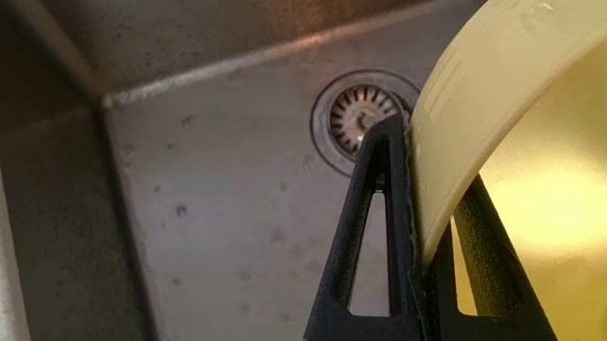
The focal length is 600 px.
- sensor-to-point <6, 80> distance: 0.381 m
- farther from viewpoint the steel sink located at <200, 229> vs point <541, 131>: the steel sink located at <200, 229>
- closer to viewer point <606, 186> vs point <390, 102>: point <606, 186>
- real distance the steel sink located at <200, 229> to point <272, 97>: 0.139 m
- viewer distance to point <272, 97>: 0.565 m
